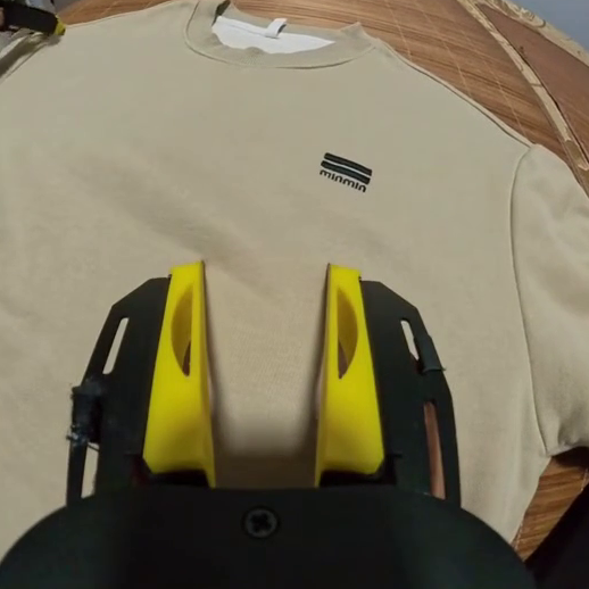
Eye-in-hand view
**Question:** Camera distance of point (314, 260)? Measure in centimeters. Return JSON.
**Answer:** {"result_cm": 19}

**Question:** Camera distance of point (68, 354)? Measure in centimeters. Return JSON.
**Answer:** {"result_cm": 15}

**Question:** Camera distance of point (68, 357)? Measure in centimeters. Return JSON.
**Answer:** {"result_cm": 15}

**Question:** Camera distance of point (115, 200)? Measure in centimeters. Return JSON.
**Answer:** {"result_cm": 19}

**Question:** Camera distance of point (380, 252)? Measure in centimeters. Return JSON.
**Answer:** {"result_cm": 19}

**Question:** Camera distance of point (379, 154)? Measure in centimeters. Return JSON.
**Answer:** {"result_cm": 23}

